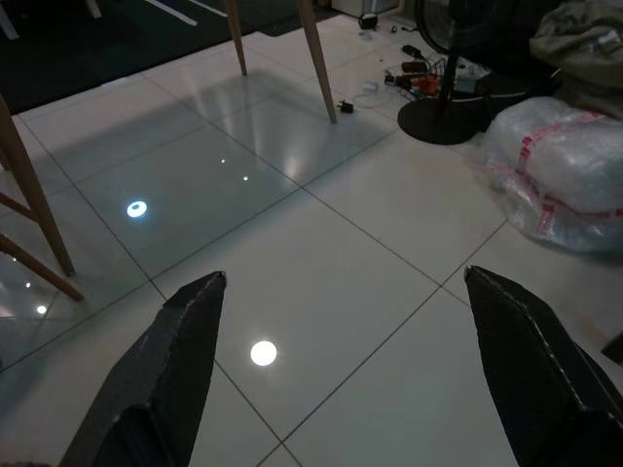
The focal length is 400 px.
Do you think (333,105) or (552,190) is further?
(333,105)

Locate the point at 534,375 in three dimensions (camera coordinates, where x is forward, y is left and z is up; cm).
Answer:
(7.6, -4.2, -2.8)

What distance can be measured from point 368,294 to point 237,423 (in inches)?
16.88

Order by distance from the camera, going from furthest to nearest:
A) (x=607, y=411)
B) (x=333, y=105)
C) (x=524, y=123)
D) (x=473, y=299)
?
(x=333, y=105), (x=524, y=123), (x=473, y=299), (x=607, y=411)

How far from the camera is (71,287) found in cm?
99.5

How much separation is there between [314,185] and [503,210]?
596 millimetres

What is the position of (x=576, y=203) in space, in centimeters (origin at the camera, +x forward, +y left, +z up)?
(102.9, -67.8, 7.2)

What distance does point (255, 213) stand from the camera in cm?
122.2

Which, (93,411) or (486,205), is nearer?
(93,411)

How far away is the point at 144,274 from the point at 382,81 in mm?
1333

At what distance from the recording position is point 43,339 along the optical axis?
0.928 meters

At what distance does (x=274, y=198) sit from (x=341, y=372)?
0.597m

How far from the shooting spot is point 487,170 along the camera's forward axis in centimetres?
131.4

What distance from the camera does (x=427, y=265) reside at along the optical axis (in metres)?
1.080

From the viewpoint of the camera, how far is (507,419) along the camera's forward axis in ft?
0.283

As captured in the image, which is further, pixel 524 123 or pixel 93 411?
pixel 524 123

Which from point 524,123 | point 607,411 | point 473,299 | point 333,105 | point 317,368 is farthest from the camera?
point 333,105

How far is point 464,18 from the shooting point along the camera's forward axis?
4.124 feet

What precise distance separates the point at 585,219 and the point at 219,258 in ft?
3.251

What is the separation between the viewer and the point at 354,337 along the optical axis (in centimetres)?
93.3

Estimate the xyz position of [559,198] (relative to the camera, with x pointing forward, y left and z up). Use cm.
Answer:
(107.0, -65.8, 8.9)

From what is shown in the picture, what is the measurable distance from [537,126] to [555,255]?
0.367 meters

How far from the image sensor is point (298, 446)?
778mm
